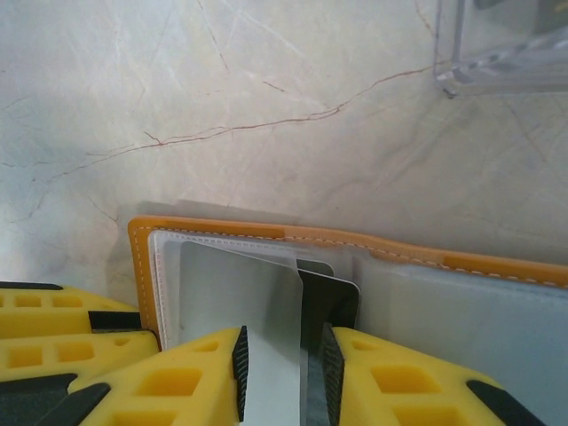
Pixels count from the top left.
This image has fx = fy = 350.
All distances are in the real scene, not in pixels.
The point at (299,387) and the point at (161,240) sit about 6 cm from each other.
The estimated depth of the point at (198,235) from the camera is 11 cm.
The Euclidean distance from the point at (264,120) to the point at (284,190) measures 2 cm.
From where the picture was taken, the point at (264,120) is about 10 cm away.
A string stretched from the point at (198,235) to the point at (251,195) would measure 2 cm.
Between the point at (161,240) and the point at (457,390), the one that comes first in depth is the point at (457,390).
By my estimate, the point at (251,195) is 10 cm from the camera.
